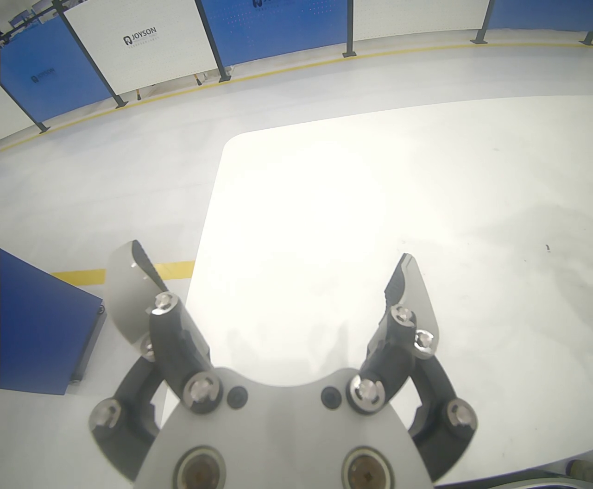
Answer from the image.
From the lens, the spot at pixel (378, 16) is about 2.1 m away.
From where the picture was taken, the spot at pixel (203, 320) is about 0.3 m away.
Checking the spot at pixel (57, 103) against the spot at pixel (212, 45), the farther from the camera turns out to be the spot at pixel (57, 103).
